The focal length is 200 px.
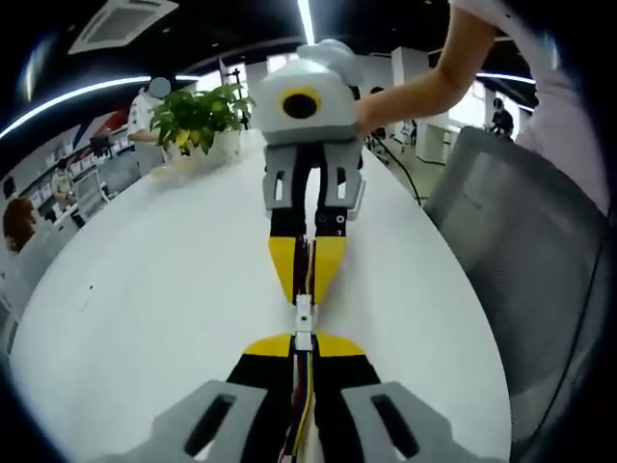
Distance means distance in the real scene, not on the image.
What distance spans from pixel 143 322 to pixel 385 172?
557 millimetres

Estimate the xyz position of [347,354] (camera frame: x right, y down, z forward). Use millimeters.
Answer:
(19, 54, 83)

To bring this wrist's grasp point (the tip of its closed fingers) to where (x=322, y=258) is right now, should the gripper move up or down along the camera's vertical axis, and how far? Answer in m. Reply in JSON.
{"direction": "up", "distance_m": 0.036}

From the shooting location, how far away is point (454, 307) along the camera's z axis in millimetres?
161

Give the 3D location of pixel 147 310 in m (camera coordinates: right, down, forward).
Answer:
(-0.200, 0.089, 0.185)

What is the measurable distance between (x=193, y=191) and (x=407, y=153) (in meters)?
4.327

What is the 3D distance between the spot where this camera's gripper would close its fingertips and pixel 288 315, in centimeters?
6.2

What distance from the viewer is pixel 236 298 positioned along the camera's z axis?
0.201 metres

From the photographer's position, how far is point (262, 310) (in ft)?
0.617

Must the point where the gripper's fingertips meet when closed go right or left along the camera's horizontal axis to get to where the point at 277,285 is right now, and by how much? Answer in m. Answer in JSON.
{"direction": "left", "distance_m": 0.029}

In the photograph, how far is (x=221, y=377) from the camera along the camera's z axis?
131 millimetres

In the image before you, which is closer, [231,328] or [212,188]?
[231,328]

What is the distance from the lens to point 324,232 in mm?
149

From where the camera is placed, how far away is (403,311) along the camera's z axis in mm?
171

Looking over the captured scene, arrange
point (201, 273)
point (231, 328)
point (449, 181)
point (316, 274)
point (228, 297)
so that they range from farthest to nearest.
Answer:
point (449, 181)
point (201, 273)
point (228, 297)
point (231, 328)
point (316, 274)

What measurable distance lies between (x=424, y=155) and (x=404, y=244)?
390.3 cm

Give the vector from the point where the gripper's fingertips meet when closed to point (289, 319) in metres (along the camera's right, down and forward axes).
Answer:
(-0.013, 0.024, 0.053)

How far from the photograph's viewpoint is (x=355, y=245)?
25.3 cm

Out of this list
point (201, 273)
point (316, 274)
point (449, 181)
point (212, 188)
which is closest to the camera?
point (316, 274)

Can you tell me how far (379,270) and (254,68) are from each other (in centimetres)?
632.8

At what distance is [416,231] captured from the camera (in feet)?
0.872

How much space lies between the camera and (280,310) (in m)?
0.187

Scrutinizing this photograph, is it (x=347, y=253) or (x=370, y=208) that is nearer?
(x=347, y=253)

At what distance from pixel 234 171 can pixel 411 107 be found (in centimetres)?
50.3

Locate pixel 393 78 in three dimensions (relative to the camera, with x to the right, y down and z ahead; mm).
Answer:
(2369, -4362, 3830)

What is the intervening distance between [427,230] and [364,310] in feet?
0.569

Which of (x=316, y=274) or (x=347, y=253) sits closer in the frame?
(x=316, y=274)
